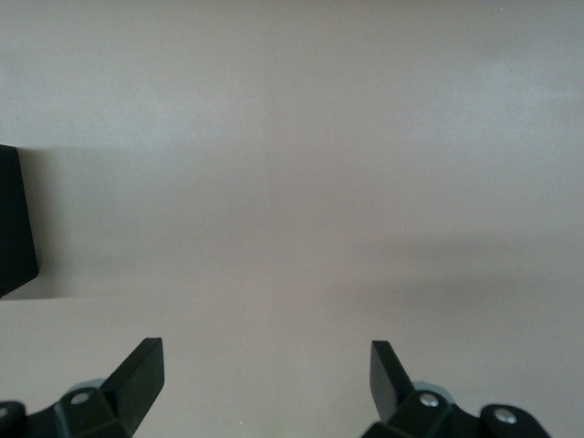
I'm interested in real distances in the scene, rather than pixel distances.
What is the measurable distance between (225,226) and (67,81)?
338 millimetres

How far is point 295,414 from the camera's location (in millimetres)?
642

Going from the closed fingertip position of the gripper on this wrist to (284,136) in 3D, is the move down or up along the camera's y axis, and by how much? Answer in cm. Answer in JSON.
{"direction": "up", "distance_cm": 19.4}

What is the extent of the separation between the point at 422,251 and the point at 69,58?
2.123 feet

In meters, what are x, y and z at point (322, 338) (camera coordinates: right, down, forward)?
(0.049, 0.206, 0.618)

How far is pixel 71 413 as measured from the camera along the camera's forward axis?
3.97 inches

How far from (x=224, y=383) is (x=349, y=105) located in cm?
52.7

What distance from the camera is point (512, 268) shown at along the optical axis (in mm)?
596

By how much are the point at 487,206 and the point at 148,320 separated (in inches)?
24.02

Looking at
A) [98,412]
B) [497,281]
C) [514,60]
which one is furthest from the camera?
[497,281]

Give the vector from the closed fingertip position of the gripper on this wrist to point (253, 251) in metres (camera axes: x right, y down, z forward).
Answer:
(-0.058, -0.008, 0.431)

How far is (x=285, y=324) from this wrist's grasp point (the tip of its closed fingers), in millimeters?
467

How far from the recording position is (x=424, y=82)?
0.551 m

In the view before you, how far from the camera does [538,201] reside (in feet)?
1.897

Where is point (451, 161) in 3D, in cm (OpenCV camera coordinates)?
(25.4, -9.5, 57.0)

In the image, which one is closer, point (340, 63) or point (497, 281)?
point (340, 63)

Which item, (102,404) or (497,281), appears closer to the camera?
(102,404)

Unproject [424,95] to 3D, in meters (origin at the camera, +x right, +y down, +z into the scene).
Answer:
(0.206, -0.197, 0.554)

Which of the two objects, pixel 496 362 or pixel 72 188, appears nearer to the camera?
pixel 72 188

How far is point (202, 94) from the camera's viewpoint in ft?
1.823

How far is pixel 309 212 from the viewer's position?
1.916ft

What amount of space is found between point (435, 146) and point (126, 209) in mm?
517

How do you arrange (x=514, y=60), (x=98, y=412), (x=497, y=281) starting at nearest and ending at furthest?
(x=98, y=412), (x=514, y=60), (x=497, y=281)

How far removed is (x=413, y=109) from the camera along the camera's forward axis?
21.94 inches

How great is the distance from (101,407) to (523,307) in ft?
2.240

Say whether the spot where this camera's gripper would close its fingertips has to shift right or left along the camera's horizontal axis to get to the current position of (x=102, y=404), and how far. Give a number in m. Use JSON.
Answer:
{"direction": "left", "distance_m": 0.050}

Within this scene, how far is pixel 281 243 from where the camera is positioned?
1.943 ft
